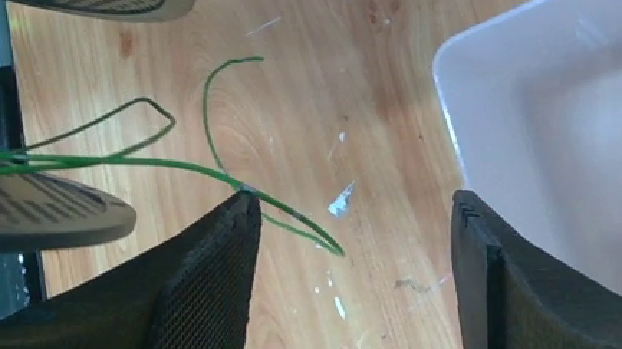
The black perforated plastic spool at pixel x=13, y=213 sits 2.8 inches from the gripper's fingertips.
